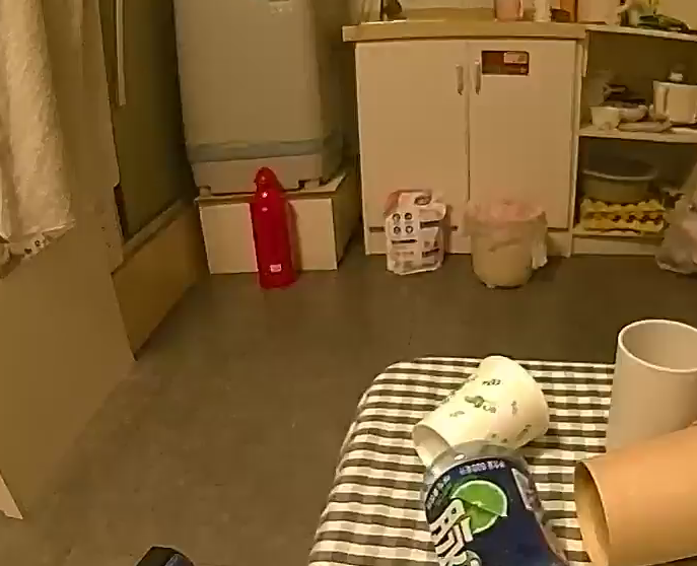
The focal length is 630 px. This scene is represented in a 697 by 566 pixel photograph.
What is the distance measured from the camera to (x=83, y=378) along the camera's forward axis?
1420 millimetres

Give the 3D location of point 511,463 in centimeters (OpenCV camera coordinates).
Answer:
(9.5, 10.5, 34.5)

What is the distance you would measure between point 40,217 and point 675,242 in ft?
6.04

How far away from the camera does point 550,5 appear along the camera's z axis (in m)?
1.91

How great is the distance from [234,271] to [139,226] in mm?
435

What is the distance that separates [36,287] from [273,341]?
0.68 metres

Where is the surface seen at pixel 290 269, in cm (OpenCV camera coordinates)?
(-19.0, -4.7, 204.4)

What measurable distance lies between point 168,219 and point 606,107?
1502 millimetres

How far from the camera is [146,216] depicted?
6.109ft

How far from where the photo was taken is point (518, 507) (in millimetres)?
312

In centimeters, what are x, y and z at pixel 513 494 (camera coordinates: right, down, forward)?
(9.0, 11.6, 32.1)

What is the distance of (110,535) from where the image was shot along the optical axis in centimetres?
108.0

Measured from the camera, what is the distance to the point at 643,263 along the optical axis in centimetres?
198.1

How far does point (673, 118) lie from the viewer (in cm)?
191.5

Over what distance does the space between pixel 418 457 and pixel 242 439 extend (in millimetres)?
933

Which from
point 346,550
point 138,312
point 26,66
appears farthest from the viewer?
point 138,312

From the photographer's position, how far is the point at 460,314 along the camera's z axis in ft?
5.75

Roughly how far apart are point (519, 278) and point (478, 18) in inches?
34.09

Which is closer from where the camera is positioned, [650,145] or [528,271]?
[528,271]

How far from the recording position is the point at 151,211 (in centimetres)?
188.8

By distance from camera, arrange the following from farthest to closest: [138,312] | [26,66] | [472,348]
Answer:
[138,312] > [472,348] > [26,66]

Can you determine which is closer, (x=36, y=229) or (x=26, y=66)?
(x=26, y=66)

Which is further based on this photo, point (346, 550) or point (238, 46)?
point (238, 46)
